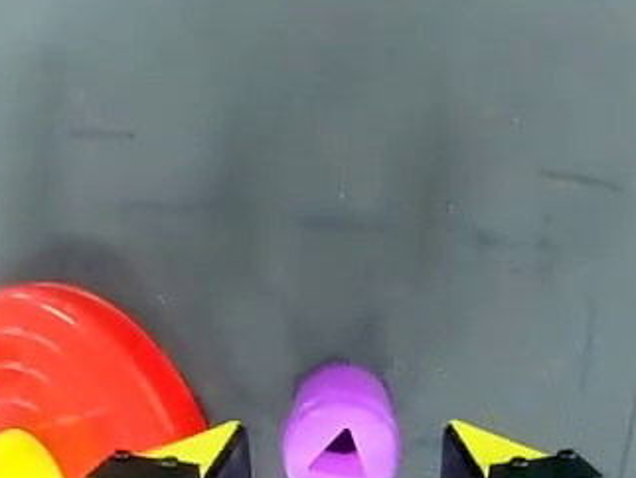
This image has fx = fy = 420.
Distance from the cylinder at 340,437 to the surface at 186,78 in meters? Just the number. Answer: 0.160
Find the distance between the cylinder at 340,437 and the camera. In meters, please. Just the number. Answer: 0.095
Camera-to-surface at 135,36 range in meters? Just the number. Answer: 0.182
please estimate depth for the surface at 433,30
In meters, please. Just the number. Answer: 0.170
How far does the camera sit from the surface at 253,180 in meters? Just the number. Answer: 0.163
